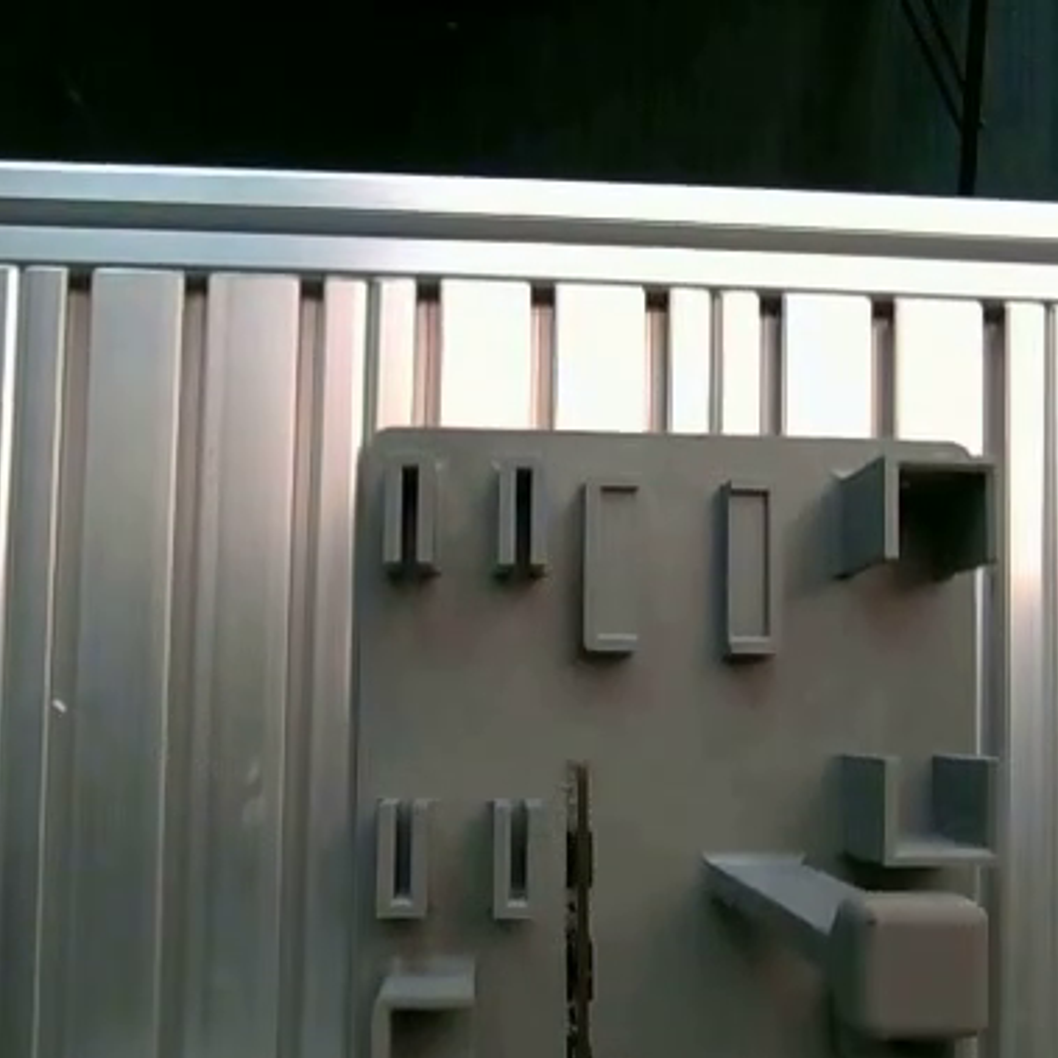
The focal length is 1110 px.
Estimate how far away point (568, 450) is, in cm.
36.9
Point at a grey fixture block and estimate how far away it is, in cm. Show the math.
Pixel: (903, 824)
Endpoints: (844, 810), (992, 810)
Apparent size = 992 - 844 = 148 px
True size ≈ 4.4 cm
Distance = focal length * true size / apparent size = 1110 * 4.4 / 148 = 33.0 cm
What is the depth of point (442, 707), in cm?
36.5
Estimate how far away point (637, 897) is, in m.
0.366
